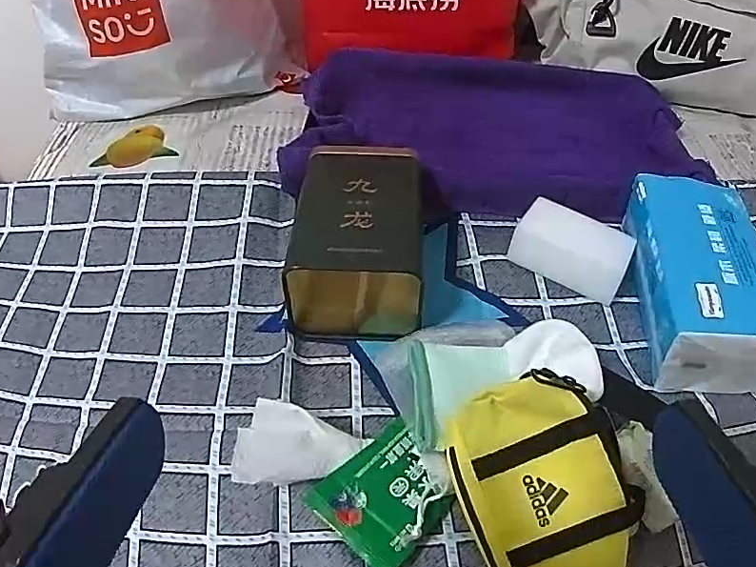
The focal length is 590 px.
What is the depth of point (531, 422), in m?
0.26
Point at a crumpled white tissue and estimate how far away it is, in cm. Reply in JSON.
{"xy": [282, 438], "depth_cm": 27.0}
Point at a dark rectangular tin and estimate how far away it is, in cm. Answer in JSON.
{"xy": [358, 248], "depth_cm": 33.2}
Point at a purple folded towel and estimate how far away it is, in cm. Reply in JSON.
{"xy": [496, 129], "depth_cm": 53.8}
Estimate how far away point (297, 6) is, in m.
0.66
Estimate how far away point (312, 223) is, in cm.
34.7
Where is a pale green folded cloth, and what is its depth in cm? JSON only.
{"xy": [458, 372], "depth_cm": 31.4}
